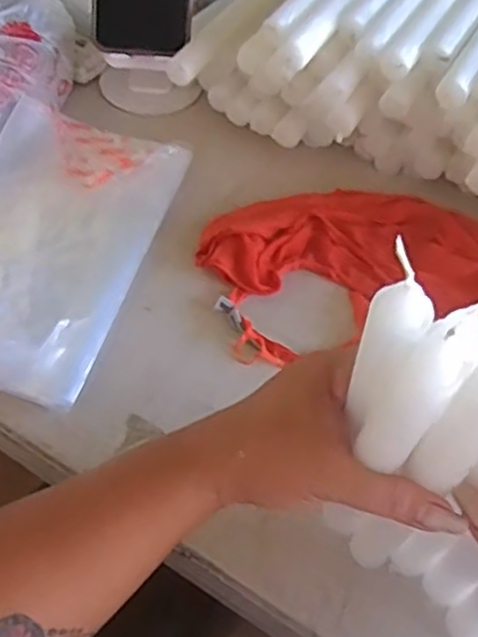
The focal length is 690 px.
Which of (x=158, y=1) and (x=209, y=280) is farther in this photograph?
(x=158, y=1)

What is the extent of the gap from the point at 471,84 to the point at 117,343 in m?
0.306

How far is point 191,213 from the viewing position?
1.821 feet

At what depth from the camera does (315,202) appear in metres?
0.555

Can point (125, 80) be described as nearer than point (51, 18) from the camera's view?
No

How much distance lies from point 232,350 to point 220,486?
0.173 m

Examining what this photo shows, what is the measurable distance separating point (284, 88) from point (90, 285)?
0.720 feet

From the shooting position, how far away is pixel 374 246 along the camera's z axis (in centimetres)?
54.3

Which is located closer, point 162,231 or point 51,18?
point 162,231

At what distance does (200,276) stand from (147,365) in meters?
0.084

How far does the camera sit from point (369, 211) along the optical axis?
0.552 meters

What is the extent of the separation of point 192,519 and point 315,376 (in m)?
0.090

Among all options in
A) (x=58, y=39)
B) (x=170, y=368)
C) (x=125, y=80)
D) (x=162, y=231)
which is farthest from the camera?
(x=125, y=80)

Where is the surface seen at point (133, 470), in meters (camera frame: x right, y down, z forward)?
(-0.050, 0.072, 0.321)

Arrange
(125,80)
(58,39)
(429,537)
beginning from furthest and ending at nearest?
(125,80) > (58,39) > (429,537)

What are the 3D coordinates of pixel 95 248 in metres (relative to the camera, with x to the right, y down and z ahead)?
(-0.110, -0.053, 0.517)

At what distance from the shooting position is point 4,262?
0.496 metres

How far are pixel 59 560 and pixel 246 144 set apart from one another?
0.421m

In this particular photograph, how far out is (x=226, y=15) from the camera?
59.3 centimetres

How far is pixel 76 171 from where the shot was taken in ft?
1.801

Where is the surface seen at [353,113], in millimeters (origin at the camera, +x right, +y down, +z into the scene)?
(86, -156, 532)

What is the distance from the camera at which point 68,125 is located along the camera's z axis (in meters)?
0.577

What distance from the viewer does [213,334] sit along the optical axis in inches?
19.22
